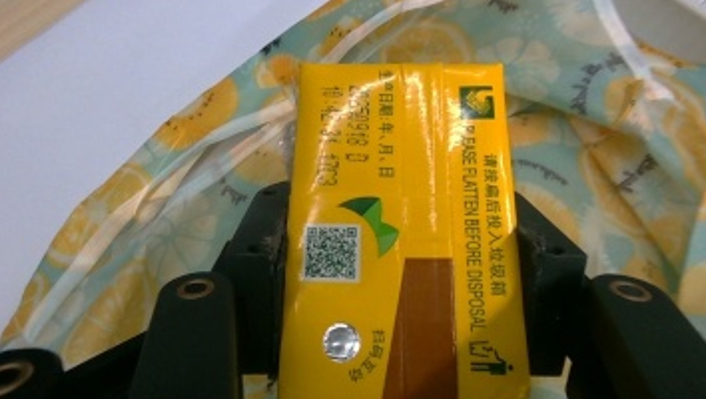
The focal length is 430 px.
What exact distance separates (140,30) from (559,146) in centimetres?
24.1

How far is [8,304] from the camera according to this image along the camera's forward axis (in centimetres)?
21.2

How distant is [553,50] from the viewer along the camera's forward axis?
0.613ft

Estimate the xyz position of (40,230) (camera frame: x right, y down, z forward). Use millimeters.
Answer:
(-163, 16, 222)

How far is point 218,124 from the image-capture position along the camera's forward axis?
20.0 cm

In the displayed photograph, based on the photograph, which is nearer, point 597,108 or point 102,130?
point 597,108

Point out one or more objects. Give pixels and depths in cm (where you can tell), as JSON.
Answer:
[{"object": "yellow drink carton", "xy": [403, 248]}, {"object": "bag", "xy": [623, 178], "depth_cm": 17.9}]

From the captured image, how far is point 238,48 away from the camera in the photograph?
0.818 feet

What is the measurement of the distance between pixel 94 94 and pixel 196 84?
0.195 feet

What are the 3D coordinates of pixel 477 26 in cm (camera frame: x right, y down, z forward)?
(5.9, -8.2, 20.5)

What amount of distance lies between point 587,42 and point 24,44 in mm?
312

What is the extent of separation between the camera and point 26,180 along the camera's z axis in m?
0.230

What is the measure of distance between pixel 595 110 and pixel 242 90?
6.16 inches

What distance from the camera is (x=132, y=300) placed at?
17.0 cm

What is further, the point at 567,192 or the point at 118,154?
the point at 118,154

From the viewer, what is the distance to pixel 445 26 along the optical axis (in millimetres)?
210

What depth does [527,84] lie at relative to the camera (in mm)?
186
